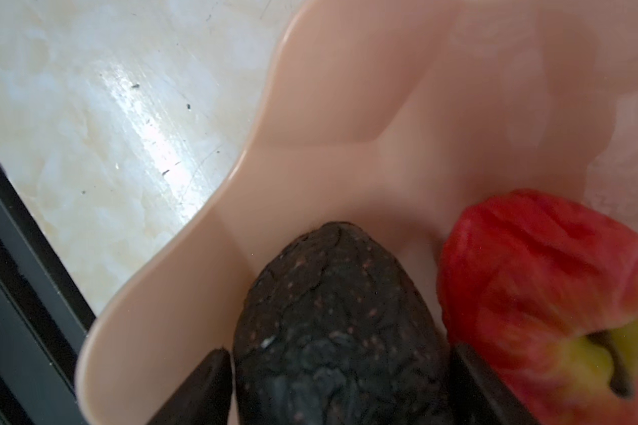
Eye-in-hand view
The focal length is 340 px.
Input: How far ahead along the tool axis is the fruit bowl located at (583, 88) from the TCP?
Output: Depth-wise, along the approach, the fruit bowl located at (583, 88) lies in front of the fingers by 0.055 m.
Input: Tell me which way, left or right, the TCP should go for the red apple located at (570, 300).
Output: Relative to the end effector, the red apple located at (570, 300) falls on the right.
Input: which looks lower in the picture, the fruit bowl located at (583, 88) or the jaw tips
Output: The jaw tips are lower in the picture.
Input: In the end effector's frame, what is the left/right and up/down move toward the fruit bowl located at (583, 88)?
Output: To line the gripper up with the fruit bowl located at (583, 88) in its own frame, it should move 0.087 m to the right and 0.058 m up.
